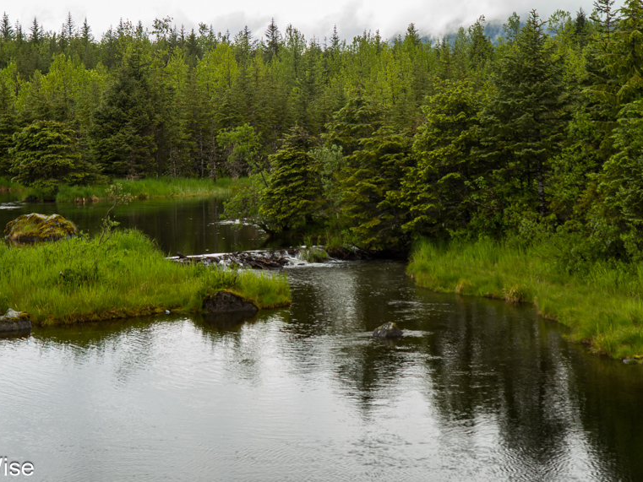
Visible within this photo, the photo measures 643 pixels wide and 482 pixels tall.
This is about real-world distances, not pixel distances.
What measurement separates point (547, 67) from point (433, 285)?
10477mm

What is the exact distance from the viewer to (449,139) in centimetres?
2787

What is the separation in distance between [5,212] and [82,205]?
10.2 m

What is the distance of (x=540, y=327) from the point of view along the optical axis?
1829cm

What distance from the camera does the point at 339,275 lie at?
27101 mm

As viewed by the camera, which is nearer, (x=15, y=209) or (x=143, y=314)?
(x=143, y=314)

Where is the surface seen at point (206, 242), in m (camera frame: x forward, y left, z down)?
(36.43, 7.03, 0.10)

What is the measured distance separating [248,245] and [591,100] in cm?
2038

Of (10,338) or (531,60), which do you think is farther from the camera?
(531,60)

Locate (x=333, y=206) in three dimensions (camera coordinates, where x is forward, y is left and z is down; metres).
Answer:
(34.96, -0.68, -2.01)

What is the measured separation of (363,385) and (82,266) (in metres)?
11.5

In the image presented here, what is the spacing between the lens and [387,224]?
31.4 m

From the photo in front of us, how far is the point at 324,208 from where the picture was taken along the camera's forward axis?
36.2 m

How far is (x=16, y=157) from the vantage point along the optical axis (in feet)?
222

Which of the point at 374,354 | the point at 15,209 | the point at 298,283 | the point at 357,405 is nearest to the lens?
the point at 357,405

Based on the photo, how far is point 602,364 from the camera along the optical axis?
1480 cm

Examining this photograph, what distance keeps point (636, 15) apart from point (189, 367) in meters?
18.2

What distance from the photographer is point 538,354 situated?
15.6 m

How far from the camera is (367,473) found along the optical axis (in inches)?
372

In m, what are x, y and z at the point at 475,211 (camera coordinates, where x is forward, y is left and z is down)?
(29.10, -7.36, -1.42)

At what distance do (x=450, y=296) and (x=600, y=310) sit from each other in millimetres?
6230

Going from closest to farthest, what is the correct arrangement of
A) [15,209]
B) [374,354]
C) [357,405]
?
[357,405] < [374,354] < [15,209]

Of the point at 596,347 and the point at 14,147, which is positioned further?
the point at 14,147
